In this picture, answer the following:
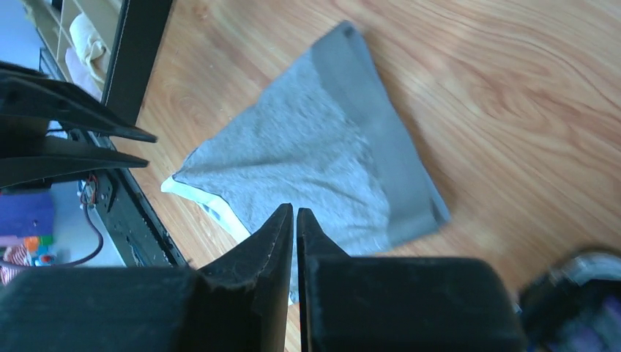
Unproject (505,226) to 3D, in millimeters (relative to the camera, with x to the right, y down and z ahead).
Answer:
(118, 31, 186)

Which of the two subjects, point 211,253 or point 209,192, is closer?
point 209,192

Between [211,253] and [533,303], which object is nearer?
[533,303]

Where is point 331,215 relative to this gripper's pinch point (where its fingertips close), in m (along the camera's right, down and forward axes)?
(0.025, 0.014, 0.098)

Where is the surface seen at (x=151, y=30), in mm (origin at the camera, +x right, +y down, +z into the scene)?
(-184, -169, 367)

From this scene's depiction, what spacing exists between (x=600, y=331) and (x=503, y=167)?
87 mm

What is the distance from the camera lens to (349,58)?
0.21 metres

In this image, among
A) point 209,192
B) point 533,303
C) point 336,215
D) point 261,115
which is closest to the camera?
point 533,303

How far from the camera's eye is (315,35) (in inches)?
9.78

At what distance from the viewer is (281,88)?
255 mm

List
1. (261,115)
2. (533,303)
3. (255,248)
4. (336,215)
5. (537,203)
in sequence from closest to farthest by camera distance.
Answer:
(255,248) → (533,303) → (537,203) → (336,215) → (261,115)

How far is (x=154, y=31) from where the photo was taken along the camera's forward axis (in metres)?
0.37

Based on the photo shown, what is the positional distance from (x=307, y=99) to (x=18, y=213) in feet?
2.77

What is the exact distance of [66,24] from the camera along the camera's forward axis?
452 mm

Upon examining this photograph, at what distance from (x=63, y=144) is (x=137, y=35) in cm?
18.9

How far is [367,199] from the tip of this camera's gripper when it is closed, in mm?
92

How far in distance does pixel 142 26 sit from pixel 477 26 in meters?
0.35

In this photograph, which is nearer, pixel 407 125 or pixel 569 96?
pixel 569 96

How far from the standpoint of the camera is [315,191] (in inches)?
10.00

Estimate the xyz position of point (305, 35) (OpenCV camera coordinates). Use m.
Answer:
(-0.002, -0.113, 0.255)

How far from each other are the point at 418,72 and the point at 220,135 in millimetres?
188

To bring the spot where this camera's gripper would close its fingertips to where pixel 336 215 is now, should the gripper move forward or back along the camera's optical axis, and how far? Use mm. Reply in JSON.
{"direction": "forward", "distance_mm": 96}

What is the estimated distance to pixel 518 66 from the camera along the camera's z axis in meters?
0.17

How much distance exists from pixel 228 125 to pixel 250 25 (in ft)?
0.31

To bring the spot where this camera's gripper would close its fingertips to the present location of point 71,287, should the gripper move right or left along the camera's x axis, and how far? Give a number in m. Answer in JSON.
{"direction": "left", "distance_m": 0.019}

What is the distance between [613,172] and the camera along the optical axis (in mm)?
154

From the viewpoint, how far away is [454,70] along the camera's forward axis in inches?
7.53
